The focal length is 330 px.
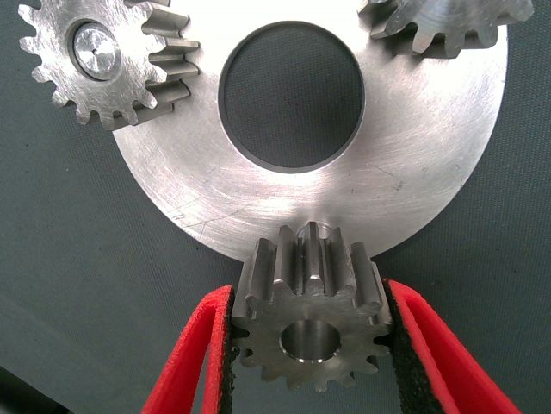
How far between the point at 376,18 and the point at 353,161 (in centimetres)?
4.4

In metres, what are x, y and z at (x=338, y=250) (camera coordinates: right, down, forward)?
(0.016, 0.010, 0.088)

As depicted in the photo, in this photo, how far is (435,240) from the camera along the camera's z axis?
5.28 inches

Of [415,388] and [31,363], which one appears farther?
[31,363]

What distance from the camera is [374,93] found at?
4.18 inches

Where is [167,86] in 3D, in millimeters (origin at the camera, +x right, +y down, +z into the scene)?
(-33, -38, 99)

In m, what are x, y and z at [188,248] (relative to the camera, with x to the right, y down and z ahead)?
(-0.040, 0.016, 0.151)

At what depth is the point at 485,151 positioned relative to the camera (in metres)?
0.12

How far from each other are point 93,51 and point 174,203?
0.06 meters

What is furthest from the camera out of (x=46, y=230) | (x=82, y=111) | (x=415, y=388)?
(x=46, y=230)

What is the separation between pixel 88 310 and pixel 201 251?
3.11 inches

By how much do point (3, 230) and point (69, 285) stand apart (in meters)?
0.04

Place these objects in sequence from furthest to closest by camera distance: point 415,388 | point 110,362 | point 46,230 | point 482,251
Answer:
1. point 110,362
2. point 46,230
3. point 482,251
4. point 415,388

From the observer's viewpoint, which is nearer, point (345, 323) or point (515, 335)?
point (345, 323)

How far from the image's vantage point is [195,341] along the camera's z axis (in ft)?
0.25

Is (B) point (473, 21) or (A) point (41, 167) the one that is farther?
(A) point (41, 167)

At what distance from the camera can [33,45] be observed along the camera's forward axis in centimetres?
8.7

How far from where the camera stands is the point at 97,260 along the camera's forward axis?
16.0 cm

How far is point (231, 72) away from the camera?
0.377 feet

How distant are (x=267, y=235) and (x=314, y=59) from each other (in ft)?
0.22

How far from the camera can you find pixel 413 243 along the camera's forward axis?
0.14m

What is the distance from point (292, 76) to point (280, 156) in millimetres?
29

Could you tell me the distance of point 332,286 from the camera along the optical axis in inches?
3.13
